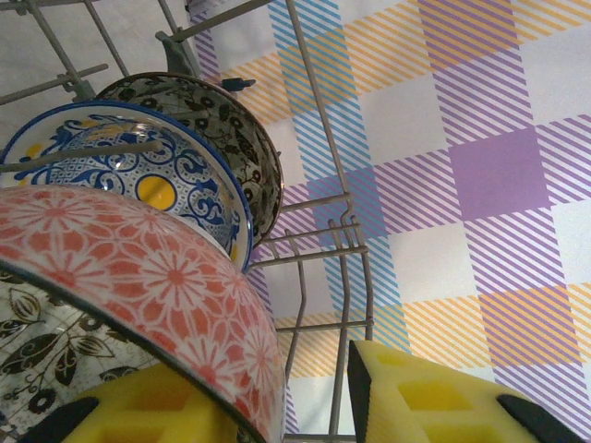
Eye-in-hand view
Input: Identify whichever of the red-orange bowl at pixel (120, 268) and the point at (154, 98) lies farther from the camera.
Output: point at (154, 98)
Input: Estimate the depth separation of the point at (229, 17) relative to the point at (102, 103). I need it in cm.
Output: 8.1
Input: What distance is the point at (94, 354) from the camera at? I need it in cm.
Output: 13.7
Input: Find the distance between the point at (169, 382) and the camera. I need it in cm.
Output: 7.1
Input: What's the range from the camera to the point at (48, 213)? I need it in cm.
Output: 6.6
